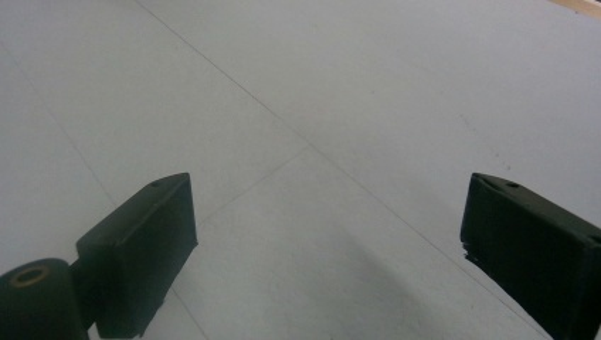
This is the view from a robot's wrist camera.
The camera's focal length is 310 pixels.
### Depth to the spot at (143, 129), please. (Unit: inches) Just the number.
6.7

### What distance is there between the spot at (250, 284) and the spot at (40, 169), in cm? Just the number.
12.2

